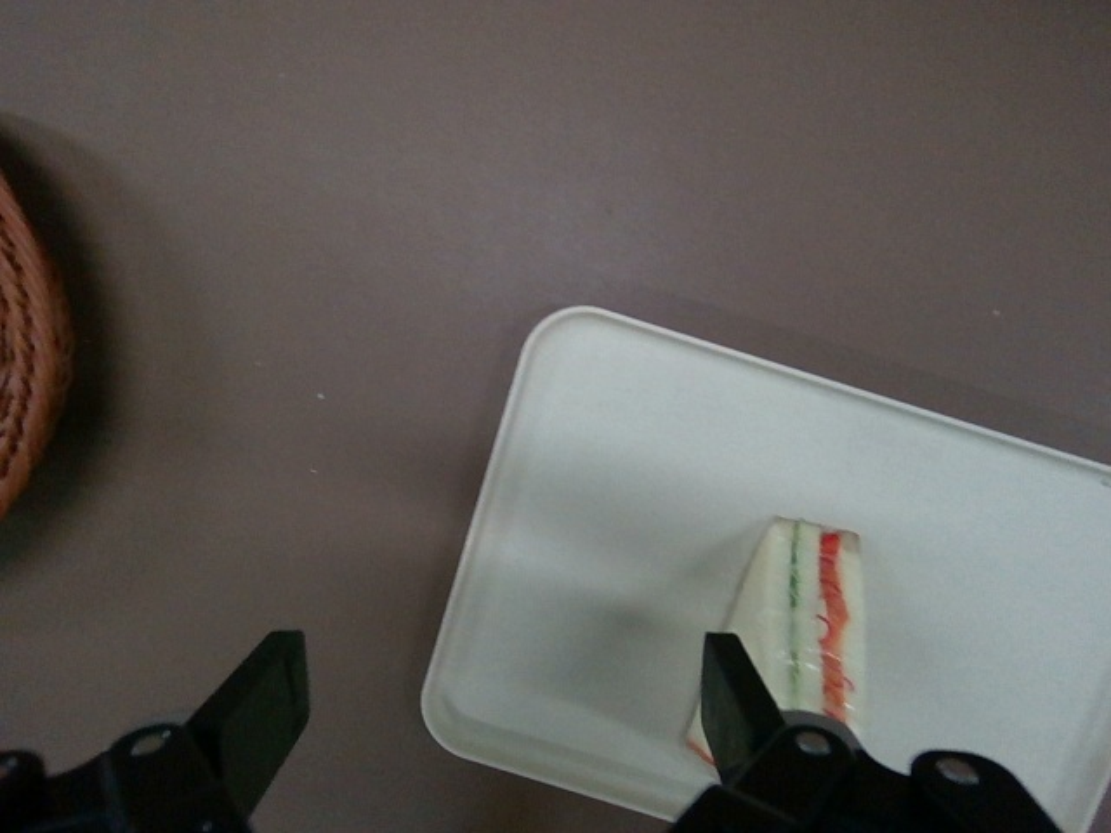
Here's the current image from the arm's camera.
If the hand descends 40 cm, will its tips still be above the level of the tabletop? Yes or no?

No

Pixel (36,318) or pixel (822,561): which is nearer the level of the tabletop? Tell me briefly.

The one that's lower is pixel (822,561).

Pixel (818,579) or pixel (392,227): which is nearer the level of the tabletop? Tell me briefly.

The one that's lower is pixel (392,227).

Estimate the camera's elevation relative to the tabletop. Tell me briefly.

The camera is 36.9 cm above the tabletop.

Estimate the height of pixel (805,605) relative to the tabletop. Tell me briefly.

Pixel (805,605) is 3.7 cm above the tabletop.

